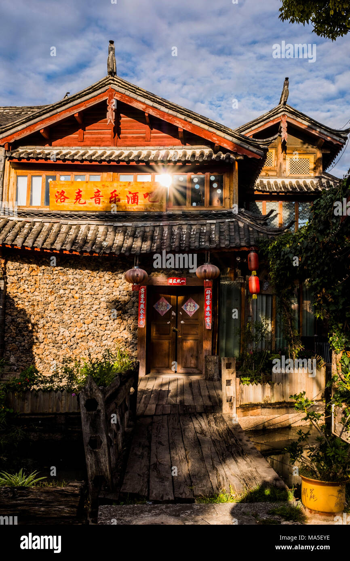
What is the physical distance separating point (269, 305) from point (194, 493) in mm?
8622

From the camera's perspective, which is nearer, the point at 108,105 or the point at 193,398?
the point at 193,398

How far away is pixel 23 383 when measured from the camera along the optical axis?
7.66 m

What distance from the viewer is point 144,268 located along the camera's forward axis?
11.7 meters

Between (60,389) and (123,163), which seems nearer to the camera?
(60,389)

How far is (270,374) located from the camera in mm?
9469

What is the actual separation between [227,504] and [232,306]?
7.45 meters

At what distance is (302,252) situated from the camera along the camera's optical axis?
768 cm

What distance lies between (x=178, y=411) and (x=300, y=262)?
164 inches

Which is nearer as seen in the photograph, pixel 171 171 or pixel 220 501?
pixel 220 501

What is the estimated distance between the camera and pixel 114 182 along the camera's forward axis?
12.0 meters

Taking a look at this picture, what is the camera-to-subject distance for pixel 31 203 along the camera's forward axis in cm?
1243

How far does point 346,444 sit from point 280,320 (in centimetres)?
610

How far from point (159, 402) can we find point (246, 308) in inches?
176

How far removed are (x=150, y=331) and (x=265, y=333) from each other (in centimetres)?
362

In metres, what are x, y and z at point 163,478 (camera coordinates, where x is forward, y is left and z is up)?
(5.16, 0.16, -2.74)

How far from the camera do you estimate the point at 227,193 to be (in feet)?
40.1

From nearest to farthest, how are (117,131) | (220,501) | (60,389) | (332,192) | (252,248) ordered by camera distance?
(220,501)
(332,192)
(60,389)
(252,248)
(117,131)

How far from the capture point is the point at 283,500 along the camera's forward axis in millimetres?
4551

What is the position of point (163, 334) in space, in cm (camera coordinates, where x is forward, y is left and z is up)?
(1196, 36, -174)

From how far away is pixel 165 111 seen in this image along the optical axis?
12047mm

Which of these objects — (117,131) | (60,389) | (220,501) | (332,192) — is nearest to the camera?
(220,501)

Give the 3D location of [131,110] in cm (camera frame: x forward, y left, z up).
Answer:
(1276, 150, 581)
